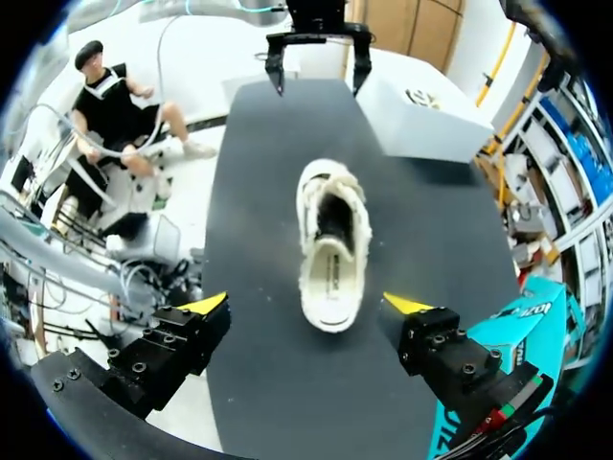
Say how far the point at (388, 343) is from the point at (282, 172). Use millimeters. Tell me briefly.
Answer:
Just about 342 mm.
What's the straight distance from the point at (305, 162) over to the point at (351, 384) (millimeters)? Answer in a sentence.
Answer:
I get 391 mm.
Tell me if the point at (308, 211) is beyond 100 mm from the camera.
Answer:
Yes
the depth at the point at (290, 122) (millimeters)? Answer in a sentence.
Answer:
It's 436 mm away.
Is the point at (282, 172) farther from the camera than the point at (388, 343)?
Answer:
Yes
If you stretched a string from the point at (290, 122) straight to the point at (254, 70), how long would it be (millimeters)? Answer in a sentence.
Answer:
I get 824 mm.
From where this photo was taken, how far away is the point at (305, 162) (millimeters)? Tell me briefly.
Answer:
Depth: 380 mm.
